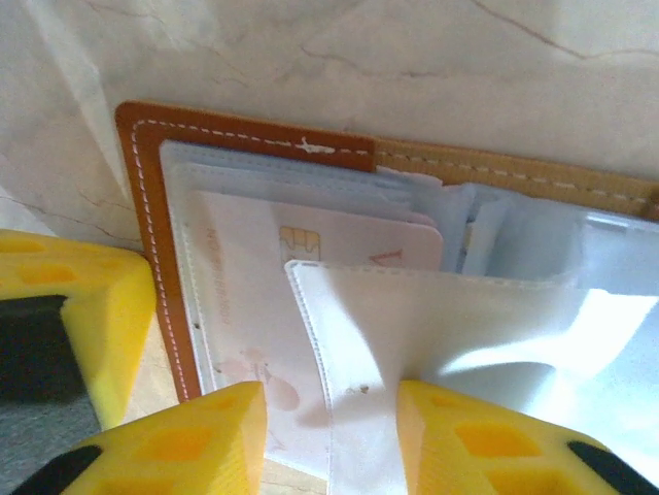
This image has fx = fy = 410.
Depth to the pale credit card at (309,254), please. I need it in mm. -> about 82 millimeters
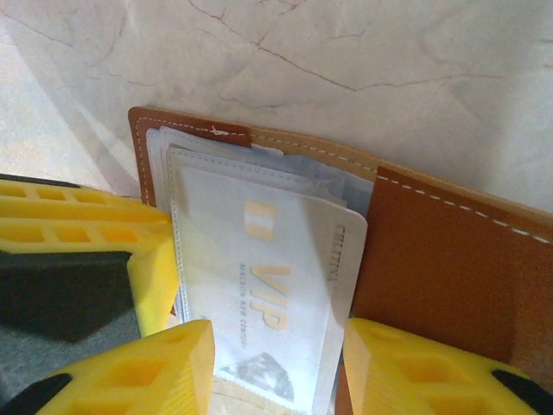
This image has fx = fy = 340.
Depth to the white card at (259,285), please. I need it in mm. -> about 109 millimeters
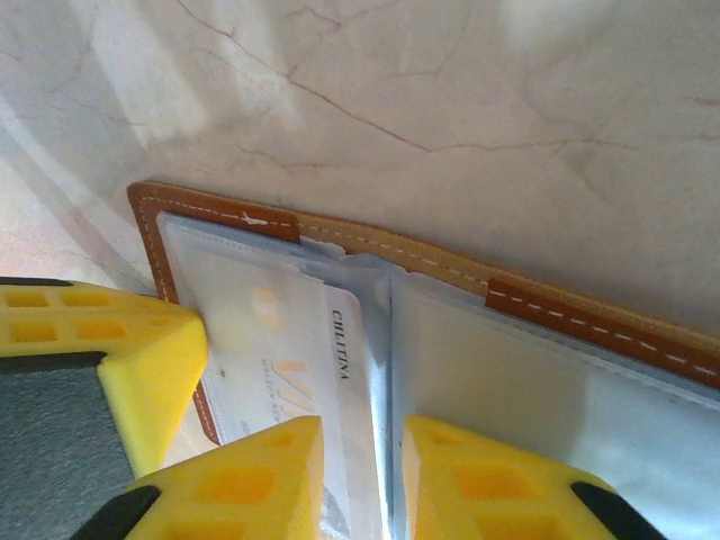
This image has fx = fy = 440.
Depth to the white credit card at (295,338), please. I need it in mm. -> about 104 millimeters
